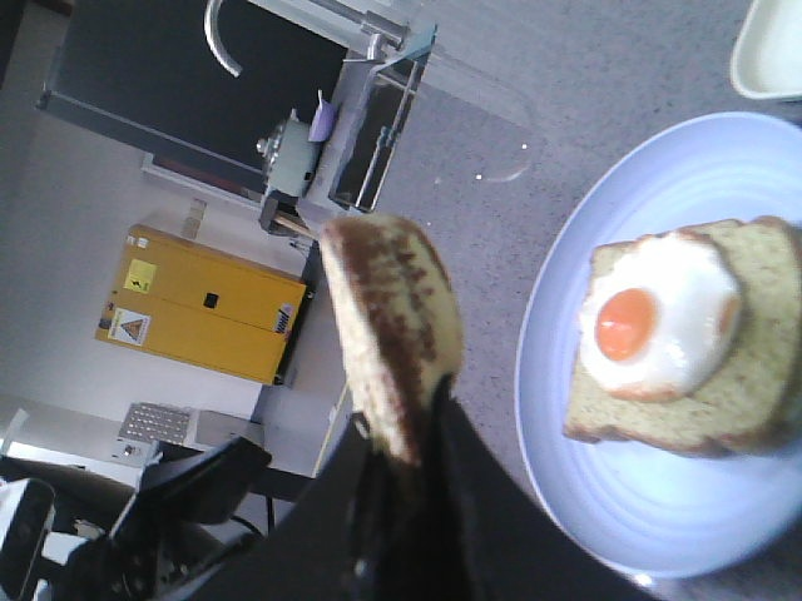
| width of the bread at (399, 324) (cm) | 2.2 |
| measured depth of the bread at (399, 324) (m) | 0.104 |
